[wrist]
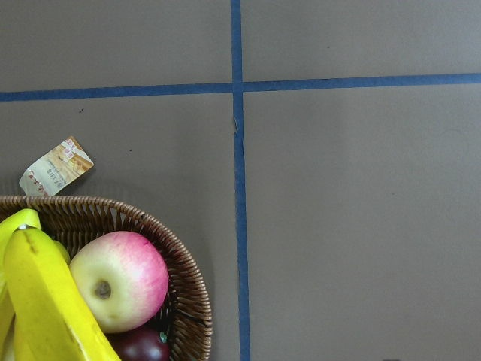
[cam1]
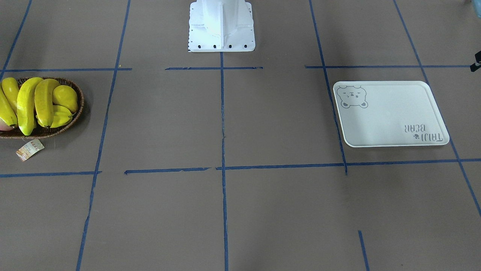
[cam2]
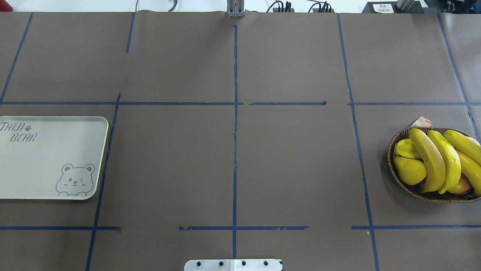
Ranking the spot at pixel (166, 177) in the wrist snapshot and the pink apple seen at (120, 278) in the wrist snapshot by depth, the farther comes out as the spot at pixel (166, 177) in the wrist snapshot.
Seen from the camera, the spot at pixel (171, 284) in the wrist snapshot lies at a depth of 333 mm.
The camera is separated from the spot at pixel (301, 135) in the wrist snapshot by 347 mm.
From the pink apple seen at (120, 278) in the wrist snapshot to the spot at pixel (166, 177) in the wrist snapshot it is 115 mm.
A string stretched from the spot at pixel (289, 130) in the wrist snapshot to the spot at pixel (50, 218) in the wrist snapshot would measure 245 mm.
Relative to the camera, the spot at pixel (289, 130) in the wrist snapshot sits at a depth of 347 mm.
